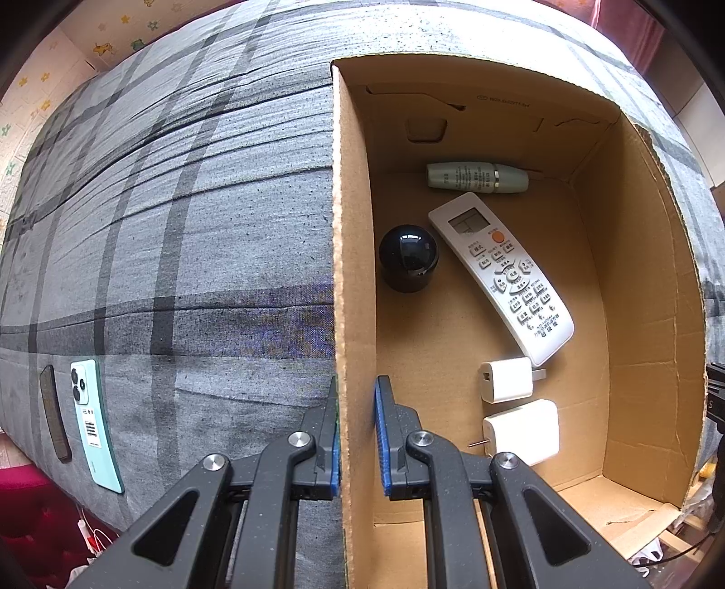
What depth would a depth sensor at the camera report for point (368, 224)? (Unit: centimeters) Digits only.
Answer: 12.6
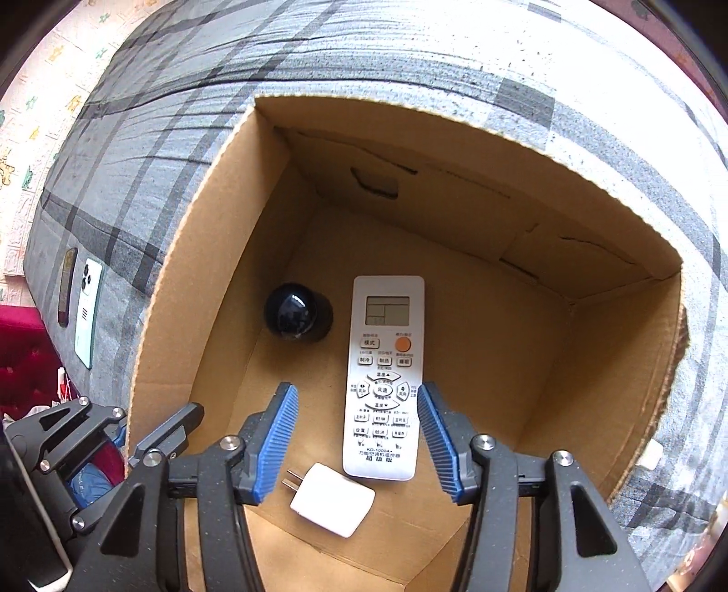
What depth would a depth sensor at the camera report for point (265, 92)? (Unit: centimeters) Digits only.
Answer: 23.8
